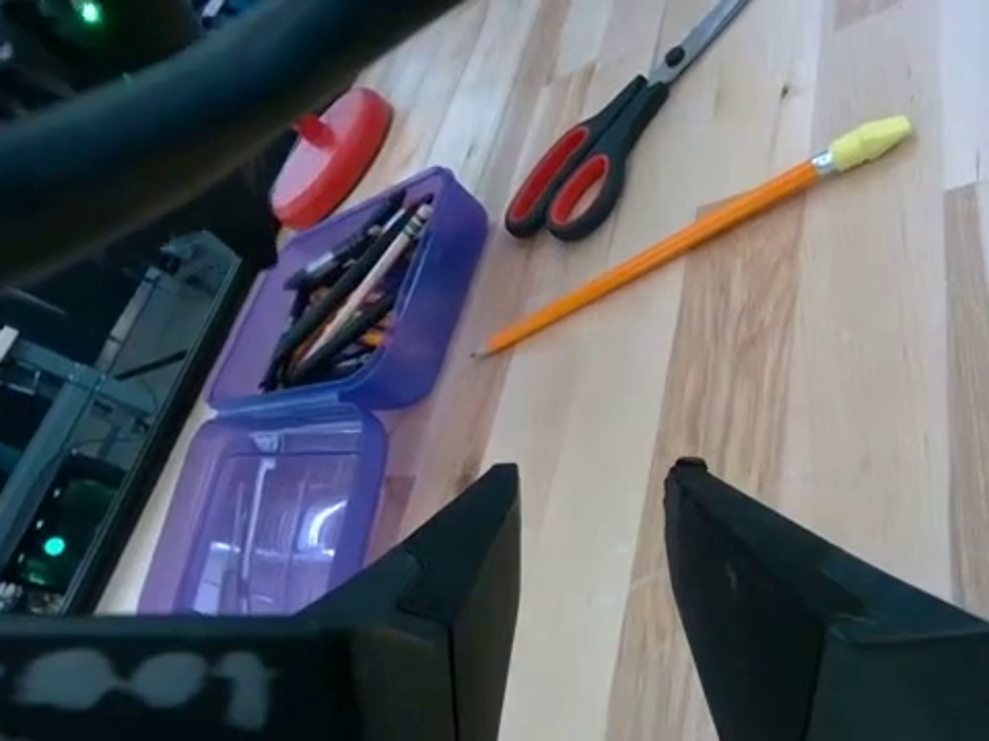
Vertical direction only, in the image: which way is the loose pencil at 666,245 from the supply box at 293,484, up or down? up
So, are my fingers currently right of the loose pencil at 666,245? no
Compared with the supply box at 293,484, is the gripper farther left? no
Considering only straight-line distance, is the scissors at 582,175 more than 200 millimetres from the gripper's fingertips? yes
